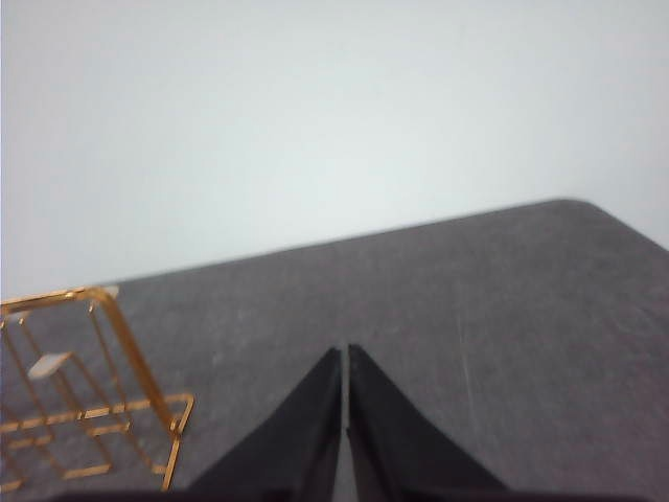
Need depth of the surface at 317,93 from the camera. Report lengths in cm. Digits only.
68.5
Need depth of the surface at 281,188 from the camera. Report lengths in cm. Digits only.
74.3
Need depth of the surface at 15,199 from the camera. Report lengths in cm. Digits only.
73.1
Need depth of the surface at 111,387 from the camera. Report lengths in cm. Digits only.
53.4
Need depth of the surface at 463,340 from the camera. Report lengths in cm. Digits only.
50.0
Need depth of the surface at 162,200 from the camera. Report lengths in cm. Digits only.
74.2
